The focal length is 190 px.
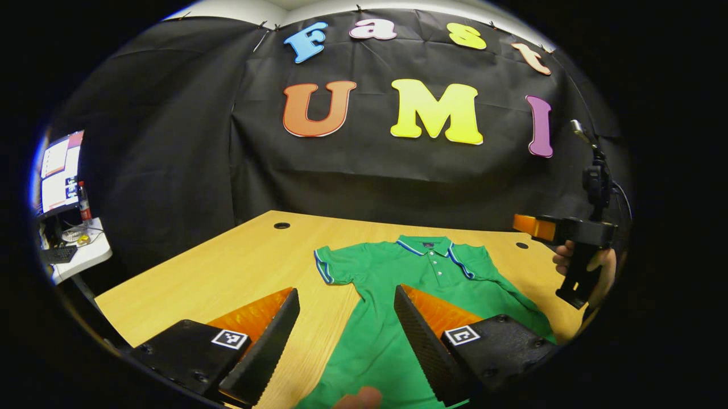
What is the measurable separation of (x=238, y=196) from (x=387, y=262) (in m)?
0.683

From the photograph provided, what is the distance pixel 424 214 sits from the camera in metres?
0.595

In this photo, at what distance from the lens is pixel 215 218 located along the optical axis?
585 mm

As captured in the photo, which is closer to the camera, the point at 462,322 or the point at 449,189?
the point at 462,322

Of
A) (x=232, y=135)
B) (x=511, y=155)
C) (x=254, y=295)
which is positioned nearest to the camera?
(x=254, y=295)

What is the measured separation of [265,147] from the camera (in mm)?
600

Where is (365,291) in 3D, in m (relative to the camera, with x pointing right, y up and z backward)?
(0.006, -0.167, -0.289)

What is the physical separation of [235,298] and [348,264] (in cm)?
24.7

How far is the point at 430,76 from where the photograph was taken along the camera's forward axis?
1.494ft

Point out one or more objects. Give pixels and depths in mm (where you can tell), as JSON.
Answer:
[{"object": "green polo shirt", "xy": [412, 280], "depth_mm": 318}, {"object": "wooden table", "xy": [227, 272], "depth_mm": 294}, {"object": "monitor", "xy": [59, 176]}]

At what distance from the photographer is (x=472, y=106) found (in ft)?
1.467

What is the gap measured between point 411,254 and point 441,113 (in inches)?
20.10

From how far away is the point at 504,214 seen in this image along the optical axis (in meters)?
0.524

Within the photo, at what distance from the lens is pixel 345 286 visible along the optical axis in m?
0.312

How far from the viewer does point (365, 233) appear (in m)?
0.531

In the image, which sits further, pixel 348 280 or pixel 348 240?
pixel 348 240

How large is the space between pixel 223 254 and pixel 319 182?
414mm

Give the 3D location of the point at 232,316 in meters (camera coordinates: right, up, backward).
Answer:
(-0.077, -0.073, -0.068)
